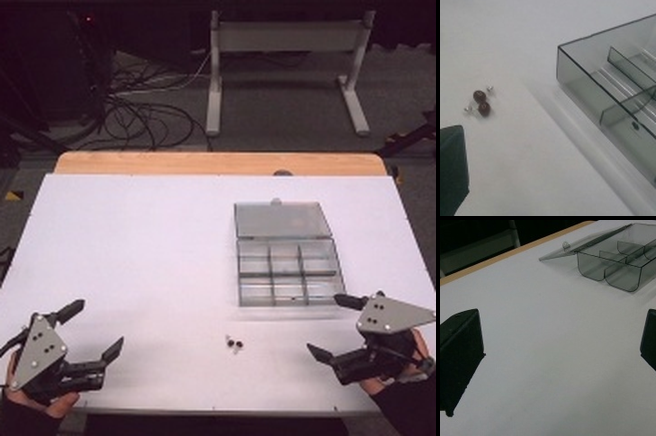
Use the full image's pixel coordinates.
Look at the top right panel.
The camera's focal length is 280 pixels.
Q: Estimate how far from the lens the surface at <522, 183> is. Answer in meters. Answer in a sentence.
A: From the viewpoint of this photo, the surface at <522, 183> is 0.188 meters away.
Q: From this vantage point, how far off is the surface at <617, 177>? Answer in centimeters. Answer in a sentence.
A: From the lens, the surface at <617, 177> is about 19.5 centimeters away.
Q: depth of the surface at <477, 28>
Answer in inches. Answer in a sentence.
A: Seen from the camera, the surface at <477, 28> lies at a depth of 12.3 inches.
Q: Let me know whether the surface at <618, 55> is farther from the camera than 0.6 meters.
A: nope
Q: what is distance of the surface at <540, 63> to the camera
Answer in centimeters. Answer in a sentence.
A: In camera coordinates, the surface at <540, 63> has a depth of 27.8 centimeters.
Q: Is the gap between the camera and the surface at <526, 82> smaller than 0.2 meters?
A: nope
